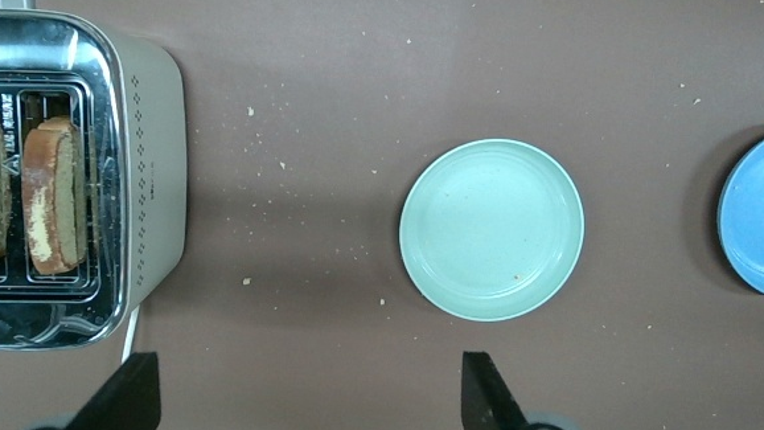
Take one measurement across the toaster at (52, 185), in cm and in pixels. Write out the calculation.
Real size ~ 24.2 cm
Edges: (52, 12), (52, 348)
Size in pixels = 348 - 12 = 336 px
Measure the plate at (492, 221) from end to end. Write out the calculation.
Real size ~ 19.7 cm
Edges: (401, 230), (583, 230)
Size in pixels = 583 - 401 = 182 px
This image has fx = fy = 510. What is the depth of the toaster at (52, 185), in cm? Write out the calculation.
Distance = focal length * real size / size in pixels = 510 * 24.2 / 336 = 36.7 cm
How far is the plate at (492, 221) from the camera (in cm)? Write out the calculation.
Distance = focal length * real size / size in pixels = 510 * 19.7 / 182 = 55.2 cm
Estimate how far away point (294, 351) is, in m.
0.57
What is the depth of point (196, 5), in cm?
52.3
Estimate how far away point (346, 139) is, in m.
0.55
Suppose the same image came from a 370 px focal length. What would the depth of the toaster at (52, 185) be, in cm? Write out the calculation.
Distance = focal length * real size / size in pixels = 370 * 24.2 / 336 = 26.6 cm
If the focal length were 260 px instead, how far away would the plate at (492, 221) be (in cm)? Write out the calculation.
Distance = focal length * real size / size in pixels = 260 * 19.7 / 182 = 28.1 cm
